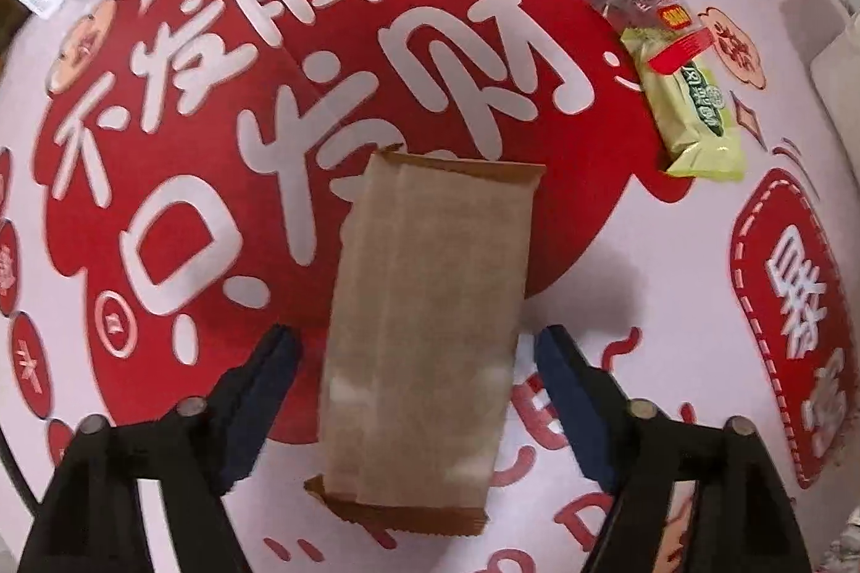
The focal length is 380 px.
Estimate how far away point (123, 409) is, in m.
0.118
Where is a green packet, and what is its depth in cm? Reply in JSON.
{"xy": [692, 104], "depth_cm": 11.4}
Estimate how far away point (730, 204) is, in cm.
12.3
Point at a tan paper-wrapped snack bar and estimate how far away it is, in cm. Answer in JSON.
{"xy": [428, 339], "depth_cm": 10.5}
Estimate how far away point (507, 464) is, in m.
0.111
